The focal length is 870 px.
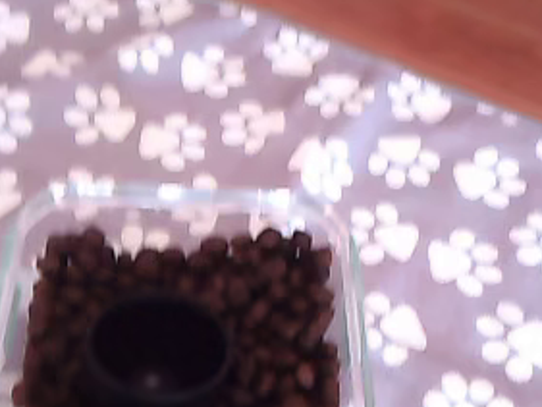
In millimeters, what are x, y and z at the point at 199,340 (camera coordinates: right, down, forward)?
(-23, 44, 277)

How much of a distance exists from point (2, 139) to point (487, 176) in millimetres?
222

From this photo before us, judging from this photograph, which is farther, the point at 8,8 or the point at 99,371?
the point at 8,8

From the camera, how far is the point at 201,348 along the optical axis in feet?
0.907

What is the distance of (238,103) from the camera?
42.8 centimetres

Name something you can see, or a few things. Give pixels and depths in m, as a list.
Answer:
- black spoon [157,361]: 0.283 m
- cat food [269,319]: 0.294 m

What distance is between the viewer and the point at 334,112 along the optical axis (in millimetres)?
424

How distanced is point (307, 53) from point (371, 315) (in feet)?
0.523

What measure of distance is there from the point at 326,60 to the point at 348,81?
0.019 m

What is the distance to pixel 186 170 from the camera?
0.396 m

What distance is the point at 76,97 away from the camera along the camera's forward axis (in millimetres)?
415

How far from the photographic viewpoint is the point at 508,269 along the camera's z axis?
1.237 feet

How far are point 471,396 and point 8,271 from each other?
189mm

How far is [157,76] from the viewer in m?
0.433

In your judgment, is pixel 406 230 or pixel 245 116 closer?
pixel 406 230

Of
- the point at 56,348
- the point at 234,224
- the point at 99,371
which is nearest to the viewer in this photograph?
the point at 99,371

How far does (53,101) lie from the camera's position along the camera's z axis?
0.411 m

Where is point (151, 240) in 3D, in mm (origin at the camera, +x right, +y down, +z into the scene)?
(-50, 15, 361)
